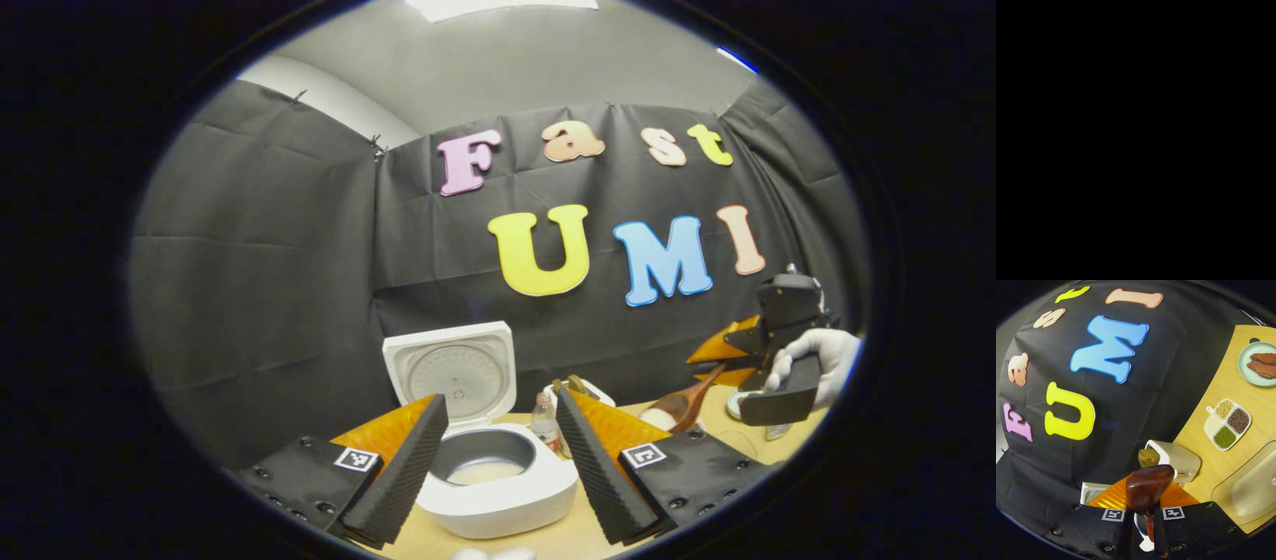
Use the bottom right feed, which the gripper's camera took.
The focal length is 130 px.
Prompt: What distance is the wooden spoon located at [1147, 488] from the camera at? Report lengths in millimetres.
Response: 67 mm

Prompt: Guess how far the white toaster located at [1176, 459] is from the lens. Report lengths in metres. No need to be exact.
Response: 0.35 m

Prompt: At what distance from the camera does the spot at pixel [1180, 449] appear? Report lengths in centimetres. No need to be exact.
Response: 44 cm

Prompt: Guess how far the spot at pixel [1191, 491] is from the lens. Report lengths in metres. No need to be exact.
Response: 0.38 m

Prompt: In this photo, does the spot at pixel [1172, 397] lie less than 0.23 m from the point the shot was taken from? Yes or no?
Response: No

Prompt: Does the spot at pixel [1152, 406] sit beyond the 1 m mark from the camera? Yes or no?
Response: No

